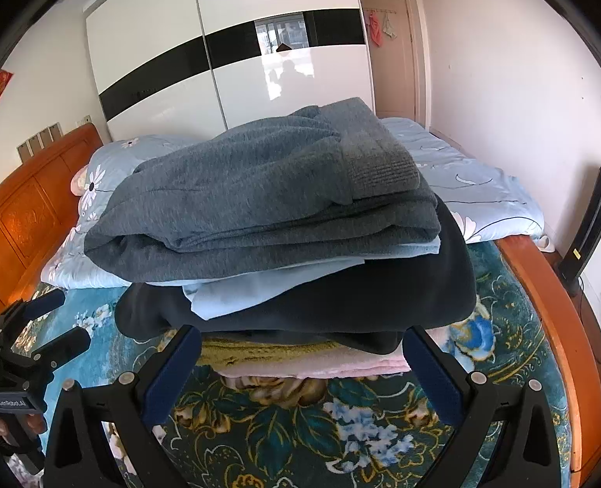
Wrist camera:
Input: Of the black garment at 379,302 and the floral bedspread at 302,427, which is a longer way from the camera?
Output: The floral bedspread, by depth.
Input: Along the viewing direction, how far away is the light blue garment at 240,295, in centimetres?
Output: About 16 centimetres.
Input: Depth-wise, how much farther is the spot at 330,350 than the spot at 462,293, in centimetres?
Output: Close to 8 centimetres.
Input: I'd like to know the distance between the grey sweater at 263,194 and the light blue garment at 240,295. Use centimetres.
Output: Best guess: 7 centimetres.
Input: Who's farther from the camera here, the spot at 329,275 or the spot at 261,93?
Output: The spot at 261,93 sits farther back.
